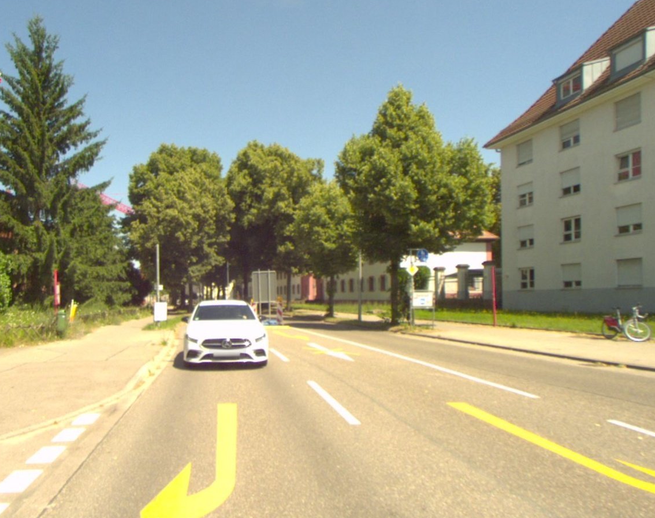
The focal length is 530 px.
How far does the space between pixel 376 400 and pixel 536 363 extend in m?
7.54

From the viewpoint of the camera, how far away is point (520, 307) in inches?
1493

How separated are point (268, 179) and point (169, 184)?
9634mm

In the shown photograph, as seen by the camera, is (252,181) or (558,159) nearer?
(558,159)

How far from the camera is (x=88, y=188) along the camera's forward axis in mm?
30831

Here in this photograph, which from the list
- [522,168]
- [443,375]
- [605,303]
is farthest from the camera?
[522,168]

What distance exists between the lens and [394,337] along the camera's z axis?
70.9 feet

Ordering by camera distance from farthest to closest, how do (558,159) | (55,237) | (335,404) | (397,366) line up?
(558,159)
(55,237)
(397,366)
(335,404)

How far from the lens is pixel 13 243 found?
2767cm

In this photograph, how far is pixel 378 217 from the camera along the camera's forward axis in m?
25.0

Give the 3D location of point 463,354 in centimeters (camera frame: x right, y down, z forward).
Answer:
(365, 276, 1601)

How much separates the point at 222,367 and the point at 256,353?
1.06 meters

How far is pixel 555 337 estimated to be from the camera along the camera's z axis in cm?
2019

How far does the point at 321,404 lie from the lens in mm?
7778

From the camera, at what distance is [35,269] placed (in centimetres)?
2694

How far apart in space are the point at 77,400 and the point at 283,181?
39.3 meters

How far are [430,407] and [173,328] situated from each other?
17.2 m

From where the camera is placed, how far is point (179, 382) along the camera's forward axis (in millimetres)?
9459

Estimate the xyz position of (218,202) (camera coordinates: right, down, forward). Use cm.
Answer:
(-939, -471, 4329)

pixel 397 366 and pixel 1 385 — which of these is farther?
pixel 397 366

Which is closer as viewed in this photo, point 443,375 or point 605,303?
point 443,375

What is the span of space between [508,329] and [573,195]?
44.7ft

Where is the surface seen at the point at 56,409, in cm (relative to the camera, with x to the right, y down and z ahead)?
(-389, 215, 679)
